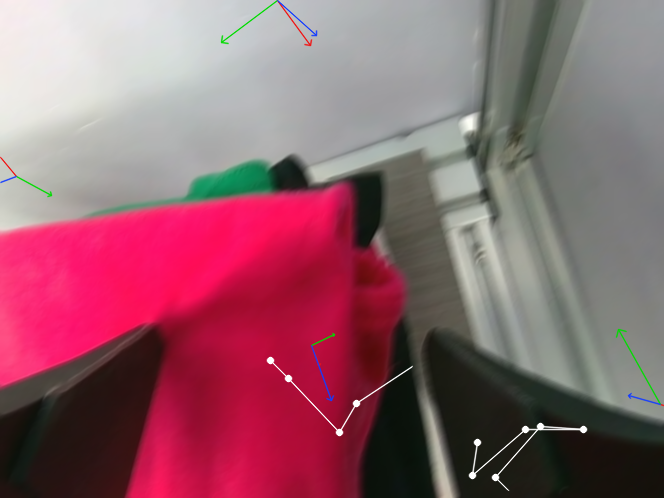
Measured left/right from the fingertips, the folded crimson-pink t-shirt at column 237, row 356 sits 1.5 cm left.
